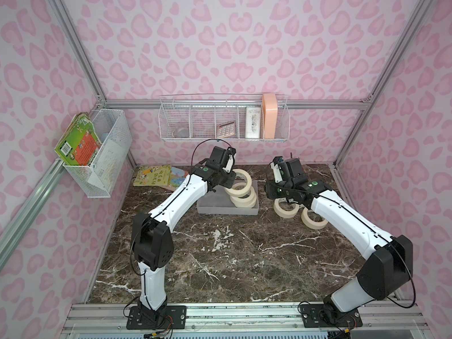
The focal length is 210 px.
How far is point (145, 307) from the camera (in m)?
0.637
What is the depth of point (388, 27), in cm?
76.9
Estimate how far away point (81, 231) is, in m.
0.840
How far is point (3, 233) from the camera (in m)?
0.534
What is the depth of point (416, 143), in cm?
77.5
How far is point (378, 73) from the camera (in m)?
0.889
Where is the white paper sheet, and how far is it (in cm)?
(109, 153), 87.8 cm
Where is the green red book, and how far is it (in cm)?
(78, 144), 73.0 cm
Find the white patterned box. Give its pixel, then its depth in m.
(252, 115), 0.939 m
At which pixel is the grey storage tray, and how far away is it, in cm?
(217, 201), 106.5 cm
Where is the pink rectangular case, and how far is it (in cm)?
(269, 101), 83.1 cm
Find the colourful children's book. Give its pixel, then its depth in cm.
(169, 177), 116.2 cm
